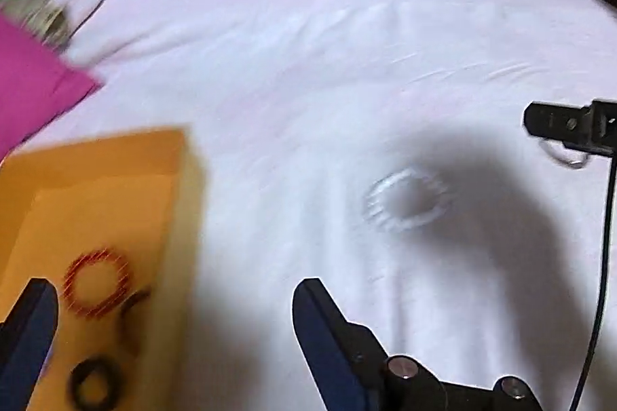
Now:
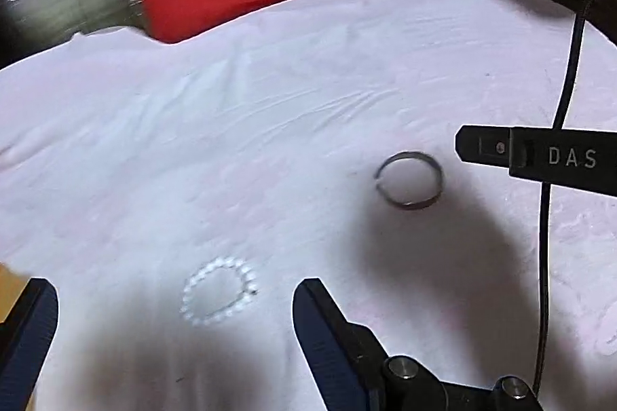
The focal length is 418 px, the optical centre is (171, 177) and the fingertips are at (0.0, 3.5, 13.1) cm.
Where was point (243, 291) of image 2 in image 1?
[434, 204]
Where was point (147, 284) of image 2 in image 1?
[328, 183]
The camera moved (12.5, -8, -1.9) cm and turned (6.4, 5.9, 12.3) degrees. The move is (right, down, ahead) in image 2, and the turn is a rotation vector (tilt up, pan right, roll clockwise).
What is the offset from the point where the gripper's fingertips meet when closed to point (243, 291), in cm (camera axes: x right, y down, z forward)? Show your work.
In image 1: (434, 204)
Lens distortion: too large to triangulate
Depth by eye ≈ 32.0 cm
Right of the camera ≈ 5.8 cm
Down from the camera ≈ 9.1 cm
From the fingertips = (right, down, depth) − fingertips = (5.8, 9.1, 32.0) − (0.0, 3.5, 13.1) = (5.8, 5.6, 18.9) cm
Between the fingers? no
